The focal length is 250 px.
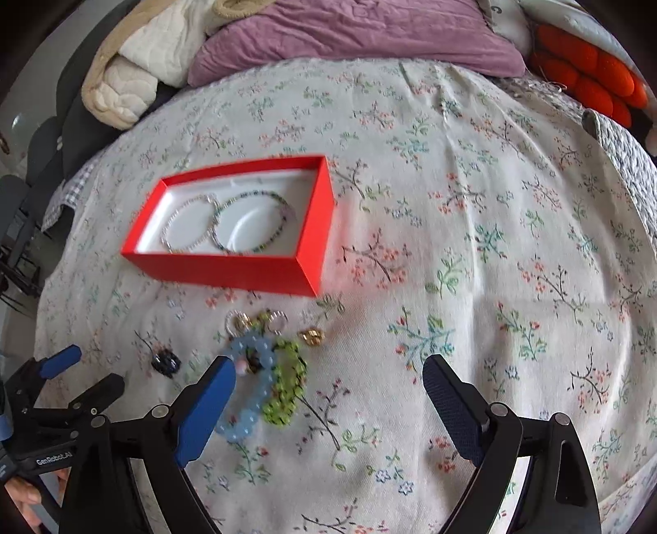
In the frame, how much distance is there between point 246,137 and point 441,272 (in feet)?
0.934

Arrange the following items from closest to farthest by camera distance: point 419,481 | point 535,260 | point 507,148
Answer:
point 419,481, point 535,260, point 507,148

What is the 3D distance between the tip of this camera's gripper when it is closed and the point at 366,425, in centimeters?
5.4

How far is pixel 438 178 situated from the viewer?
211 millimetres

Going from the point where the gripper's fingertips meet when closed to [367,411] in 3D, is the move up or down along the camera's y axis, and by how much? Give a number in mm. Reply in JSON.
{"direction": "down", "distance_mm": 39}

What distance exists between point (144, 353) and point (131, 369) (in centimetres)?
2.6

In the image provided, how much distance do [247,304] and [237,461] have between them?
0.121m

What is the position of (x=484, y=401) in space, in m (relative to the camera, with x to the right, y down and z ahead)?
(0.053, 0.038, 0.069)

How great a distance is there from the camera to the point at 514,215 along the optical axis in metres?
0.183

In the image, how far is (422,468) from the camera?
0.123 metres

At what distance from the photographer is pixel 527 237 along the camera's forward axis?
0.570ft

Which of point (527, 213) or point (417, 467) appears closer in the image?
point (417, 467)

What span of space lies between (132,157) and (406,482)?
61.7 cm

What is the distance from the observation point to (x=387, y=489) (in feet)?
0.383

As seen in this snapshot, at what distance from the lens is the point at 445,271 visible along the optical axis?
17.3 cm

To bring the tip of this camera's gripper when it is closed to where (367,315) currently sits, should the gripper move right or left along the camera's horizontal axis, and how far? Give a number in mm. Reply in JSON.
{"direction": "right", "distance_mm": 25}

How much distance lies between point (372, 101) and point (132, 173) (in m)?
0.428

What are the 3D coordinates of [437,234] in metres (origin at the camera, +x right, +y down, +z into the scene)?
(0.087, -0.044, 0.188)

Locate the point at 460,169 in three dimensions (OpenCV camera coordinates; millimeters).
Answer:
(132, -121, 210)

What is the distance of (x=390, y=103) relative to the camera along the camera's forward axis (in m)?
0.253

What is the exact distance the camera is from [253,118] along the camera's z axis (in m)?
0.280

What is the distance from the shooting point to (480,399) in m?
0.070

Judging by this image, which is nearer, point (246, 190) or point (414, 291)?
point (414, 291)

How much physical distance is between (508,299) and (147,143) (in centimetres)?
57.9

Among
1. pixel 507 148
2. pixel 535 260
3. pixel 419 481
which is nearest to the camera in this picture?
pixel 419 481

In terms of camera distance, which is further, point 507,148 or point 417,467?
point 507,148

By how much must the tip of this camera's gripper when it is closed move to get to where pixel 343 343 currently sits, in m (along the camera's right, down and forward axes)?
(0.008, -0.001, 0.034)
